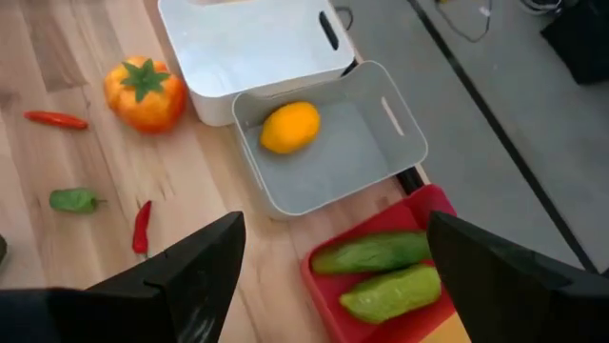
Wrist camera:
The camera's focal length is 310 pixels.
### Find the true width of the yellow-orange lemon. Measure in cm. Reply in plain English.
A grasp on the yellow-orange lemon requires a jaw opening of about 6.6 cm.

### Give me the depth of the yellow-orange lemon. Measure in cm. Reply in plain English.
The yellow-orange lemon is at a depth of 35.1 cm.

